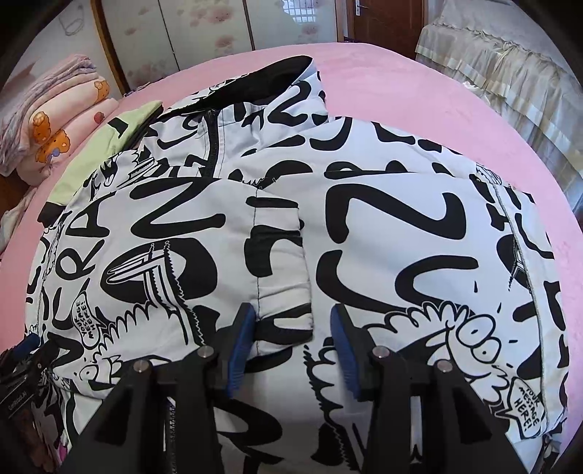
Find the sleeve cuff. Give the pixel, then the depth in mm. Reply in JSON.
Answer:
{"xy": [281, 277], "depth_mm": 118}

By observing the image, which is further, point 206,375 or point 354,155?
point 354,155

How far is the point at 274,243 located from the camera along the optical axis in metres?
0.128

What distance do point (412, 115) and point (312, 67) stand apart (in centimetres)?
15.6

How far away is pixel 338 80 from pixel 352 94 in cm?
9.6

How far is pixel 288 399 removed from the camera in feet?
0.298

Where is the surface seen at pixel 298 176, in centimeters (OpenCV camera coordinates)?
(0.5, -6.0, 17.2)

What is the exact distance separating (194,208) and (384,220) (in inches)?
5.33

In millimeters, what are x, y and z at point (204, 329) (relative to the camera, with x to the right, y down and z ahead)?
(-46, 42, 106)

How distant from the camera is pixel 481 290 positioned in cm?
10.3

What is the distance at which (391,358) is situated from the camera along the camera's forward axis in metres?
0.071

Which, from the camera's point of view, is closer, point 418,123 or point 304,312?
point 304,312

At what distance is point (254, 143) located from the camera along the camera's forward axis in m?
0.210

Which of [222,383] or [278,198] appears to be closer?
[222,383]

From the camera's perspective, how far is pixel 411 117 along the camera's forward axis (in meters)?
0.228

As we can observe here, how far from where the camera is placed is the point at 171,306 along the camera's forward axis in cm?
11.2

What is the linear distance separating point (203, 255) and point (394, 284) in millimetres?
114

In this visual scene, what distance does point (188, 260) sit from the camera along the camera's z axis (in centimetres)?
12.3
